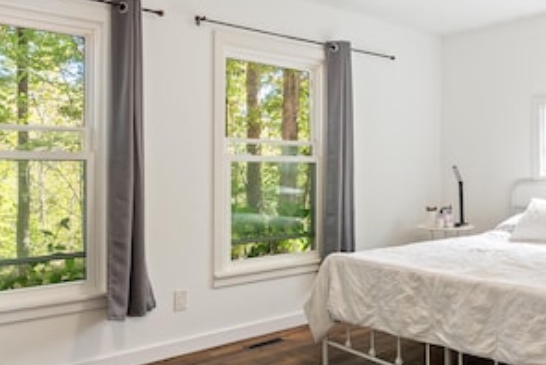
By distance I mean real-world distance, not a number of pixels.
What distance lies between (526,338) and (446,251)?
1.04m

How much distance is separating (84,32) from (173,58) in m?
0.50

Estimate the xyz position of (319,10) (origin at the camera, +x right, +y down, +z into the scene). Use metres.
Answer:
(0.37, -1.32, 4.25)

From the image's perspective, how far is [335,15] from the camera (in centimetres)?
434

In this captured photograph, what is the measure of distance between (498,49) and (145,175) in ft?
10.1

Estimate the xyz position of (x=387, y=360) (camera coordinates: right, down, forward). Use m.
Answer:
(0.69, 1.06, 3.26)

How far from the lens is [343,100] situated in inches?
165

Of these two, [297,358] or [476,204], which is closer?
[297,358]

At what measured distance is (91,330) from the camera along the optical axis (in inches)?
133

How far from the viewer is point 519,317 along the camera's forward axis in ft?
7.04

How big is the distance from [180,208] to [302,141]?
1.09 meters

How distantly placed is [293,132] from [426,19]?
1541mm

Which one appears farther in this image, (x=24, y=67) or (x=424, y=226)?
(x=424, y=226)

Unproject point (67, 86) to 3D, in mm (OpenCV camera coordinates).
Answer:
(-1127, -547, 3408)

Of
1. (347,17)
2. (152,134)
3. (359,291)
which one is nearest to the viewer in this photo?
(359,291)

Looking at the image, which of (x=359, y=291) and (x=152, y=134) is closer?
(x=359, y=291)

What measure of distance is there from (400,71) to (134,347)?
301 centimetres

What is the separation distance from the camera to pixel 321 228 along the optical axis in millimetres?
4252

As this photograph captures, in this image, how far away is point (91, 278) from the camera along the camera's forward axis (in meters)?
3.43

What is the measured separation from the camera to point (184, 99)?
3.65 metres

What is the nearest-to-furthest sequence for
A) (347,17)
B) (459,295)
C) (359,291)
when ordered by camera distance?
(459,295) → (359,291) → (347,17)

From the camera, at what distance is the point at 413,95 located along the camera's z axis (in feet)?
15.9

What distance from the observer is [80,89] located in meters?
3.44
